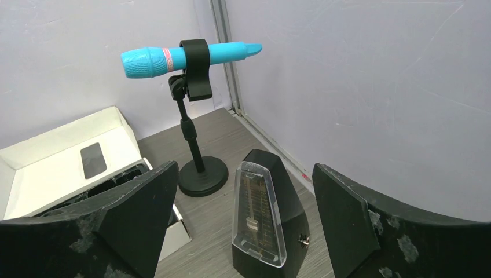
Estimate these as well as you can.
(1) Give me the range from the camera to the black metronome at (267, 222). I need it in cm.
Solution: The depth is 28.5 cm.
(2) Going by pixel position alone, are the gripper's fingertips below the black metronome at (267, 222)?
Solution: No.
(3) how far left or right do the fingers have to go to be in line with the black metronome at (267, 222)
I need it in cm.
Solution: Roughly 2.6 cm to the right.
